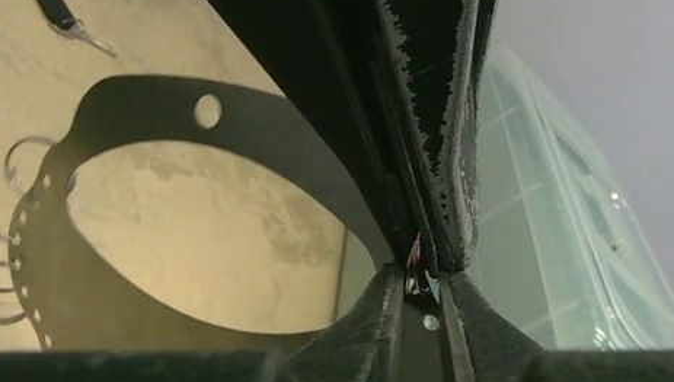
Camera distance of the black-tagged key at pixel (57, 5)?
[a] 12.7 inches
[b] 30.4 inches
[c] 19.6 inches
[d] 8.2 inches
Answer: [c]
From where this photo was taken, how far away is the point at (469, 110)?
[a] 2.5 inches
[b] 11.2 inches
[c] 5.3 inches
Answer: [c]
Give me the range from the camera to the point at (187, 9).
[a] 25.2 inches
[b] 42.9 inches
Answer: [a]
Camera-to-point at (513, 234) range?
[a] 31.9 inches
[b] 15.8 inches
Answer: [b]
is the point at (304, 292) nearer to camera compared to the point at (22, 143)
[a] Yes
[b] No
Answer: [b]
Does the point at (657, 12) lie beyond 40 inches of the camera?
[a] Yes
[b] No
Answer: [b]
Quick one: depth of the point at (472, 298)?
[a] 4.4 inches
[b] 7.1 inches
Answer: [a]
